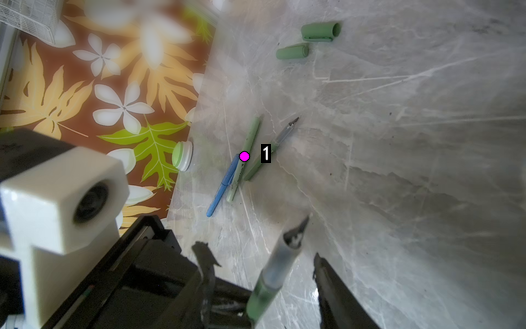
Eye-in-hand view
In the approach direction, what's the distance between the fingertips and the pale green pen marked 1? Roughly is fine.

approx. 21 cm

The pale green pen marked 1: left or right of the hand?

left

